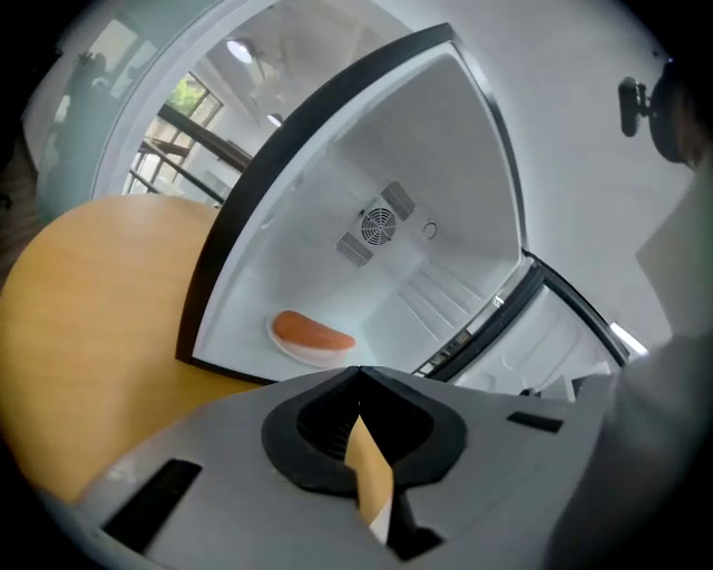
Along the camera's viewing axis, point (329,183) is 0.283 m out.
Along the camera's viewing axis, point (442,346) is 0.312 m out.
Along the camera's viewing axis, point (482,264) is 0.318 m out.
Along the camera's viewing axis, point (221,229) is 0.099 m out.
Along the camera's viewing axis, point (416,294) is 0.418 m out.
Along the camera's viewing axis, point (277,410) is 0.055 m out.
